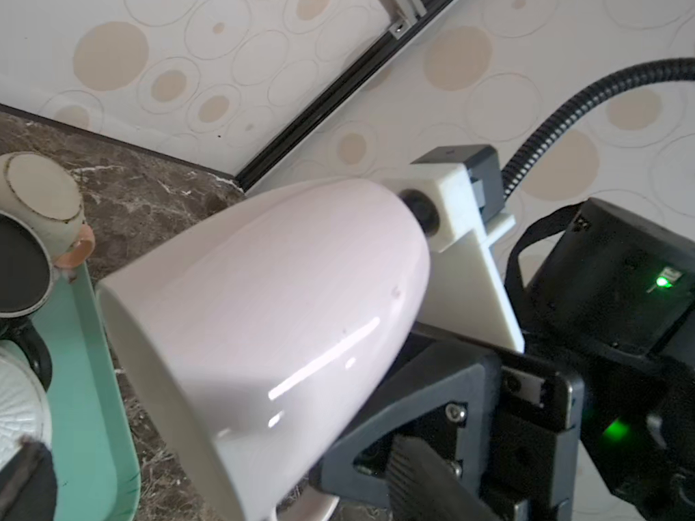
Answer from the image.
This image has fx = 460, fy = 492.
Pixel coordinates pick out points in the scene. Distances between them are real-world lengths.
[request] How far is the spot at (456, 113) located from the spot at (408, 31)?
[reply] 16 cm
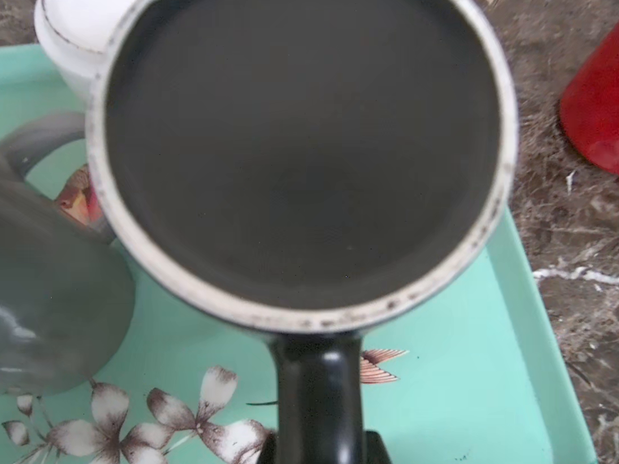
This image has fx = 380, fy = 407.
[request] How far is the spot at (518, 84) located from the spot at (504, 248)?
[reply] 13 cm
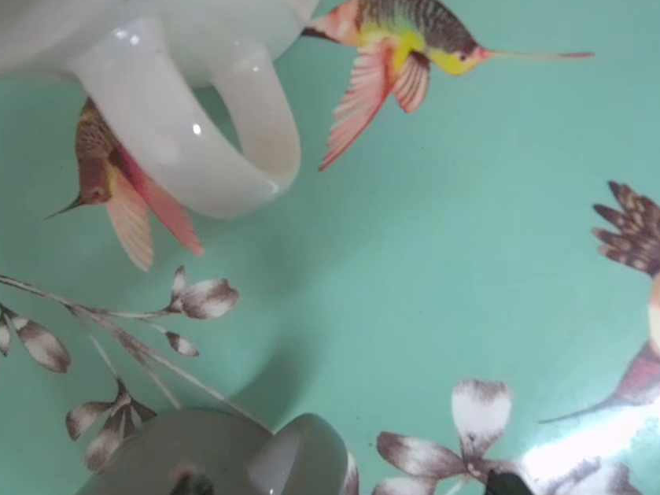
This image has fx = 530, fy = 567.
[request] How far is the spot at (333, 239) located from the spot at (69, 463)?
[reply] 13 cm
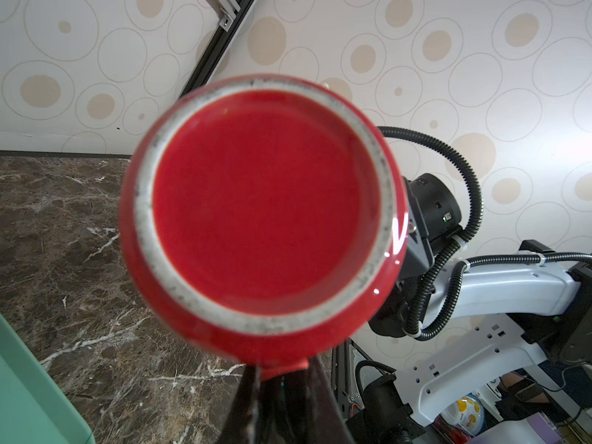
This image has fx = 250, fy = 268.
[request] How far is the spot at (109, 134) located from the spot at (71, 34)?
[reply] 22 cm
